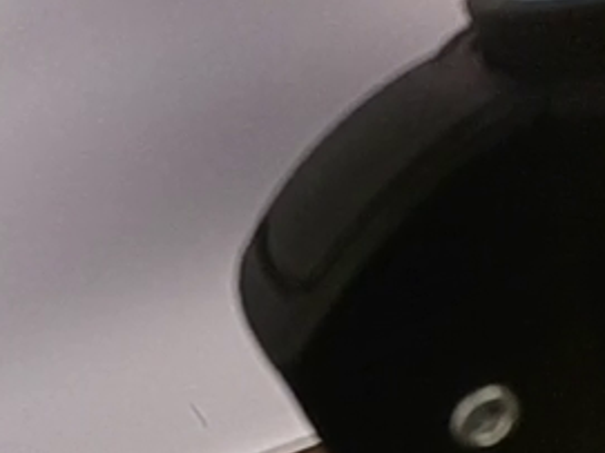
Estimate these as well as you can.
Q: Tell me the distance between the surface at (119, 326) and the surface at (150, 335).
1) 1.1 cm
2) 2.3 cm
A: 2
Q: Find out if the surface at (119, 326) is farther than 91 cm from the camera
1) No
2) Yes
A: 1
Q: Please give distance of the surface at (394, 61) from the surface at (175, 90).
1) 8.0 cm
2) 13.7 cm
A: 2
